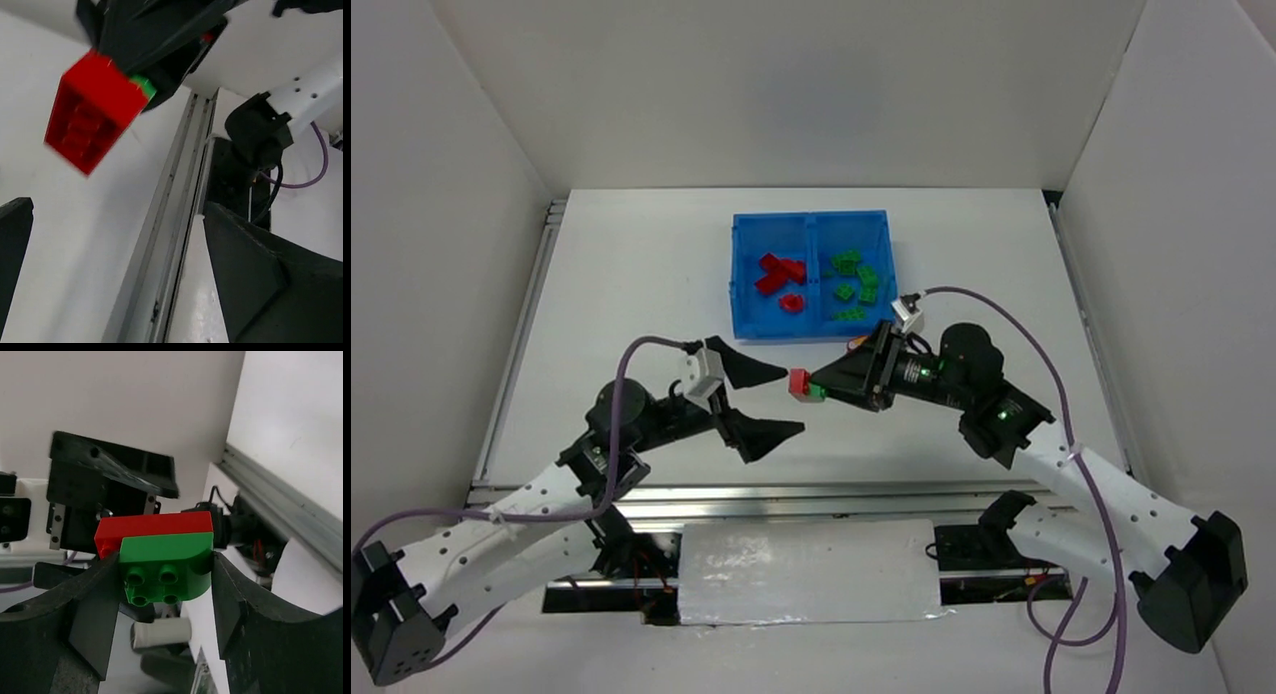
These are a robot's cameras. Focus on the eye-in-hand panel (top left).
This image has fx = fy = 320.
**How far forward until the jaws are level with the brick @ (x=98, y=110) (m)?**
It's 0.019 m.

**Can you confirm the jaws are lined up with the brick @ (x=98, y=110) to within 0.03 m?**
No

